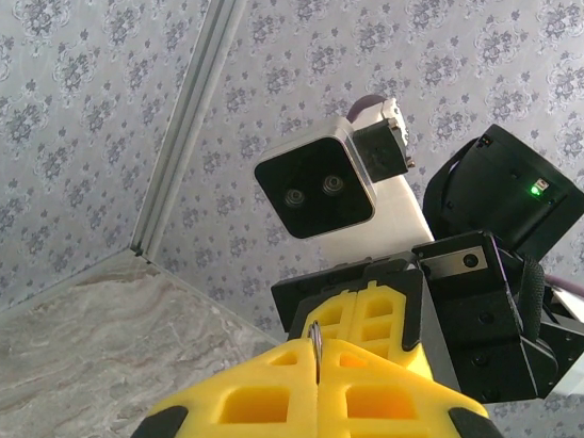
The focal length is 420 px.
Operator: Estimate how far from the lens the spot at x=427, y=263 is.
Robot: 17.8 cm.
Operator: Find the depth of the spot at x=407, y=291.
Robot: 14.8 cm, roughly.
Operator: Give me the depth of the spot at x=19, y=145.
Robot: It's roughly 50.6 cm from the lens.
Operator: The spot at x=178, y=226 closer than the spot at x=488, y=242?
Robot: no
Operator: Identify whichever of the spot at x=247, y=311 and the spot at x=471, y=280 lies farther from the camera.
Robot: The spot at x=247, y=311, by depth.
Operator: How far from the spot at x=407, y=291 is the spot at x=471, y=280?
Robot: roughly 4.1 cm
